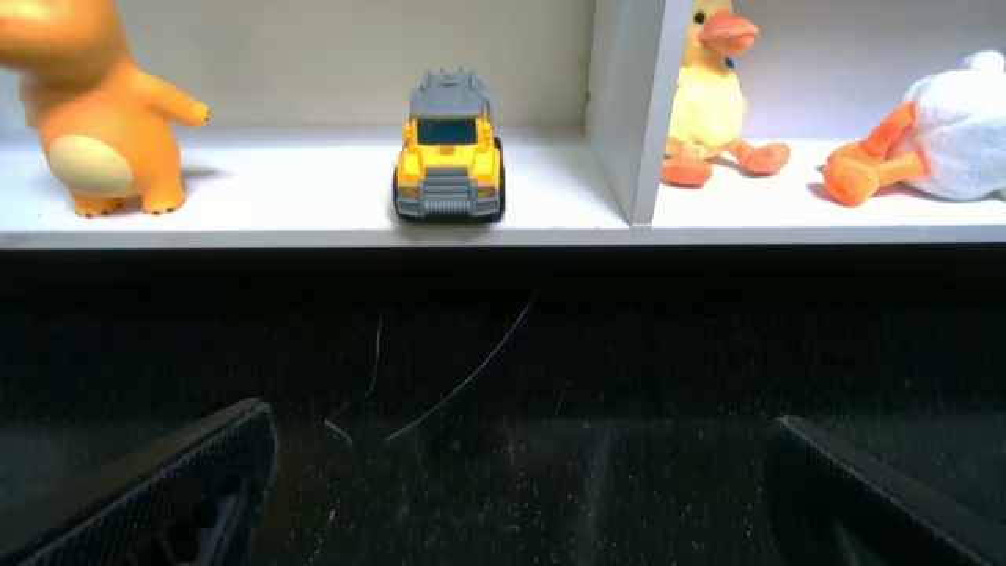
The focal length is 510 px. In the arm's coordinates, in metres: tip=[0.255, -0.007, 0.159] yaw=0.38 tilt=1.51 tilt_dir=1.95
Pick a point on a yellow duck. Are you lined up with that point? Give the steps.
Yellow duck: pixel (711, 102)
Spot straight below the gripper: below the picture
Offset right in the picture ≈ 0.127 m
Offset up in the picture ≈ 0.296 m
Picture right, in the arm's axes = (cos(yaw), sin(yaw)) = (cos(0.38), sin(0.38)) = (0.929, 0.371)
Picture up, in the arm's axes = (-sin(yaw), cos(yaw)) = (-0.371, 0.929)
Move = offset right × picture right + offset up × picture up = 0.127 × (0.929, 0.371) + 0.296 × (-0.371, 0.929) = (0.008, 0.322) m
Goal = tip + move = (0.255, -0.007) + (0.008, 0.322) = (0.263, 0.315) m
Distance to move = √(0.008² + 0.322²) = 0.322 m
Lined up (within 0.02 m)? 0.322 ≥ 0.02, so no
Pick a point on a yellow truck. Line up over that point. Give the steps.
Yellow truck: pixel (448, 186)
Spot straight below the gripper: below the picture
Offset right in the picture ≈ -0.035 m
Offset up in the picture ≈ 0.190 m
Picture right, in the arm's axes = (cos(yaw), sin(yaw)) = (cos(0.38), sin(0.38)) = (0.929, 0.371)
Picture up, in the arm's axes = (-sin(yaw), cos(yaw)) = (-0.371, 0.929)
Move = offset right × picture right + offset up × picture up = -0.035 × (0.929, 0.371) + 0.190 × (-0.371, 0.929) = (-0.103, 0.164) m
Goal = tip + move = (0.255, -0.007) + (-0.103, 0.164) = (0.152, 0.157) m
Distance to move = √((-0.103)² + 0.164²) = 0.194 m
Lined up to begin with (within 0.02 m)? 0.194 ≥ 0.02, so no
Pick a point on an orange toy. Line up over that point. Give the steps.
Orange toy: pixel (102, 107)
Spot straight below the gripper: below the picture
Offset right in the picture ≈ -0.222 m
Offset up in the picture ≈ 0.201 m
Picture right, in the arm's axes = (cos(yaw), sin(yaw)) = (cos(0.38), sin(0.38)) = (0.929, 0.371)
Picture up, in the arm's axes = (-sin(yaw), cos(yaw)) = (-0.371, 0.929)
Move = offset right × picture right + offset up × picture up = -0.222 × (0.929, 0.371) + 0.201 × (-0.371, 0.929) = (-0.281, 0.104) m
Goal = tip + move = (0.255, -0.007) + (-0.281, 0.104) = (-0.026, 0.097) m
Distance to move = √((-0.281)² + 0.104²) = 0.300 m
Lined up to begin with (within 0.02 m)? 0.300 ≥ 0.02, so no
